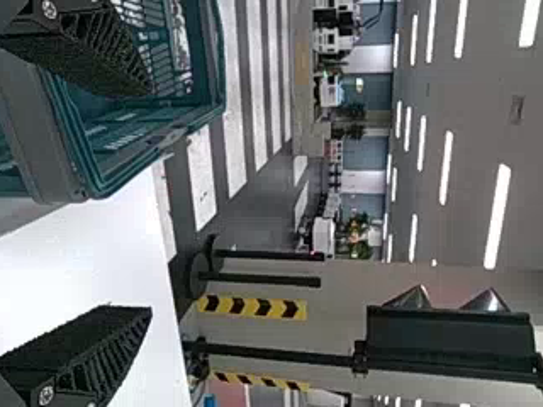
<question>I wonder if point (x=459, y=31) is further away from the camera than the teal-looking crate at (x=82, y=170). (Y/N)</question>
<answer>Y</answer>
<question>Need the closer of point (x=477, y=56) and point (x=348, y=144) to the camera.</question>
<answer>point (x=477, y=56)</answer>
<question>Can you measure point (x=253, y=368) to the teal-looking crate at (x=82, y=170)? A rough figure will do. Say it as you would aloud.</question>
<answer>two hundred seventy-nine centimetres</answer>
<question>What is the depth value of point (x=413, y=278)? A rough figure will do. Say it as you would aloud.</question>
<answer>two hundred eighty-five centimetres</answer>
